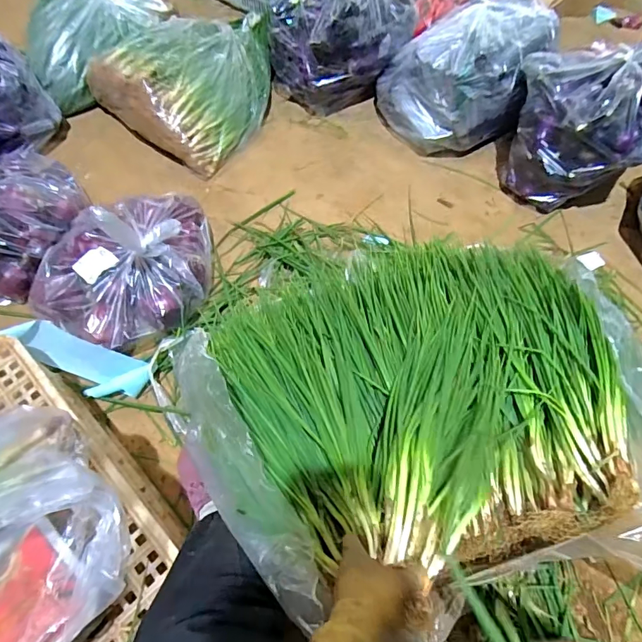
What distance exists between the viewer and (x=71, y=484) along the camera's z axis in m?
0.386

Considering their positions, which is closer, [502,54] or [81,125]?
[502,54]

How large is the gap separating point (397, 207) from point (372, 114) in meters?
0.425

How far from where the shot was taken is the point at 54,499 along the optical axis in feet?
1.219

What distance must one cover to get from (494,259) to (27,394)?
0.794m

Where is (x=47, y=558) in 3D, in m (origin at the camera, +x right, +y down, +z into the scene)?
(-0.298, 0.260, 0.454)

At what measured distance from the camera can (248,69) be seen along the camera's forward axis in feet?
3.908

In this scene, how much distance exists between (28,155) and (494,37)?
1108 millimetres

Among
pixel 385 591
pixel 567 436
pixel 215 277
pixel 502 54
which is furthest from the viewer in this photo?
pixel 502 54

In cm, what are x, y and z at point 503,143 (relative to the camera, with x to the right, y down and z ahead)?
(51.5, -49.6, 127.1)

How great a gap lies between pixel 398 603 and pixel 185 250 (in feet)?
2.416

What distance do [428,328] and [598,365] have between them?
0.245 metres

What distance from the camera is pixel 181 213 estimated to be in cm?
93.8

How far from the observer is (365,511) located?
45.6 centimetres

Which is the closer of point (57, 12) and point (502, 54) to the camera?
point (502, 54)

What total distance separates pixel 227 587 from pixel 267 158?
1034 millimetres

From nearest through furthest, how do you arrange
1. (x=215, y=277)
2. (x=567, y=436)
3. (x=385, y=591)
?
(x=385, y=591) → (x=567, y=436) → (x=215, y=277)

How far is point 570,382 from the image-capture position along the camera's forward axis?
63.1cm

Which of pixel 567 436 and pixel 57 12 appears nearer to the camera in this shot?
pixel 567 436

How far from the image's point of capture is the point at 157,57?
1.084 m

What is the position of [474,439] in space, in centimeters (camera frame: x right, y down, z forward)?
(19.4, 15.1, 54.1)

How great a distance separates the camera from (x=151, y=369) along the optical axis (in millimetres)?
808

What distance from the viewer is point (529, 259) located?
77.4 cm
